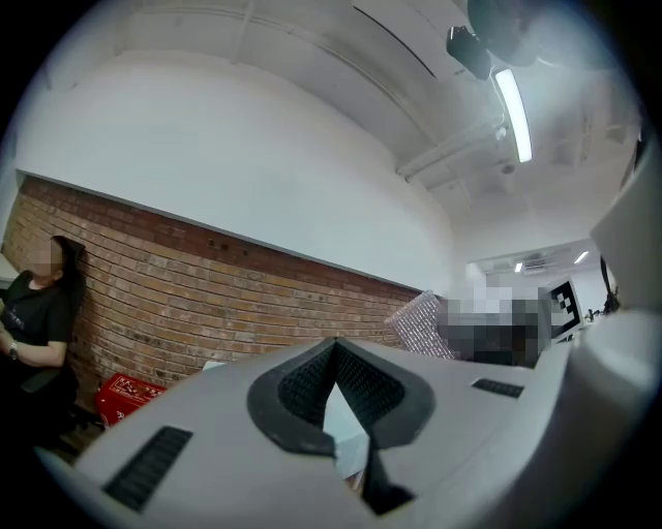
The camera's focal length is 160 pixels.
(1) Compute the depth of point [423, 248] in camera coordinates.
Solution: 5.6 ft
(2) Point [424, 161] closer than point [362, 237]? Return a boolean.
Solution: false
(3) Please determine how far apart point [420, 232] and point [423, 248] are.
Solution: 0.6 ft
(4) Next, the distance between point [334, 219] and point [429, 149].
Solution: 4.7 ft
